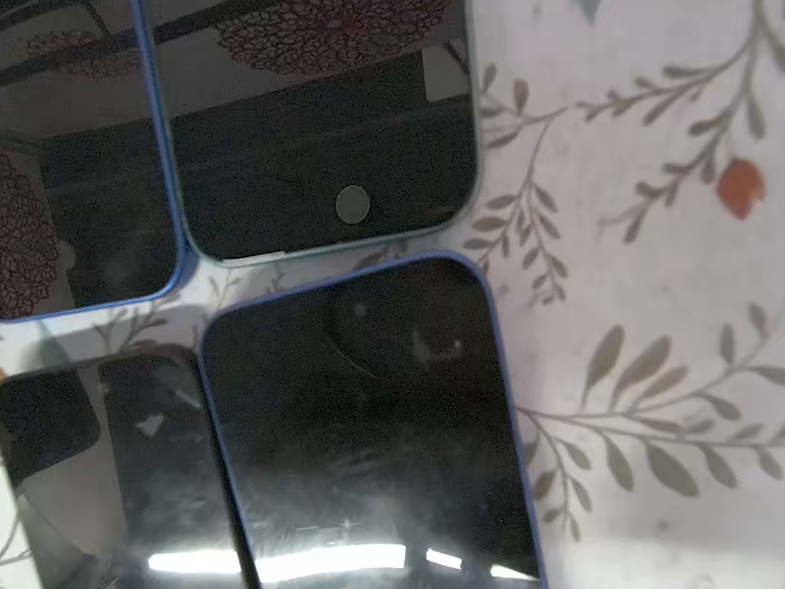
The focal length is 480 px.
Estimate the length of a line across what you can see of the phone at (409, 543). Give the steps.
Real size ≈ 7.1 cm
Endpoints: (258, 575), (531, 518)
Size in pixels = sqrt((531 - 258)^2 + (575 - 518)^2) = 279 px
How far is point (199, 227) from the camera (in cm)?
11.5
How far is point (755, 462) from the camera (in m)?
0.10
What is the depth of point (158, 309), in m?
0.13
